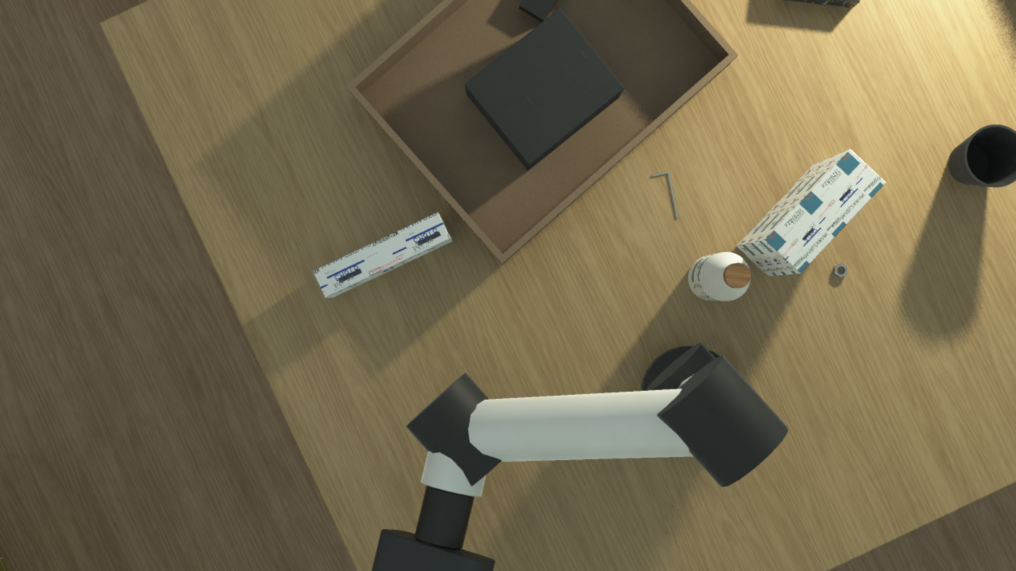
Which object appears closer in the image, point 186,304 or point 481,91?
point 481,91

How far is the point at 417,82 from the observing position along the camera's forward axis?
6.423 feet

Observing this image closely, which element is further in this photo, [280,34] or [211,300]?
[211,300]

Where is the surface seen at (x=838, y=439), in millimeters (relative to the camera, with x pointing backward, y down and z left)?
(-1957, 203, -435)

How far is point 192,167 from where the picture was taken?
1960 millimetres

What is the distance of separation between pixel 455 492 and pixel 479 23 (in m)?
0.628

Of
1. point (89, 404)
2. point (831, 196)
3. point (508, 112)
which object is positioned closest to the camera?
point (831, 196)

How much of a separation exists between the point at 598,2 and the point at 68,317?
1.232 metres

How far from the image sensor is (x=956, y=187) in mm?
1960

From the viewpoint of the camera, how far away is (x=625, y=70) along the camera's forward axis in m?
1.958

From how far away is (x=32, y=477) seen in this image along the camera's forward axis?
2.668m

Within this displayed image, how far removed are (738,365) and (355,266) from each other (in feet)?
1.703

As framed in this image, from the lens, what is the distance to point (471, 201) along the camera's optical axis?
1.957 metres

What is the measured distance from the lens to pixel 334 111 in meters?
1.960

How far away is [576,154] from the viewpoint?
1957 millimetres

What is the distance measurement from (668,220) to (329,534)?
1033 mm

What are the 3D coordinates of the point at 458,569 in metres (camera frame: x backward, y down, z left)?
(-1.711, 0.327, 0.057)
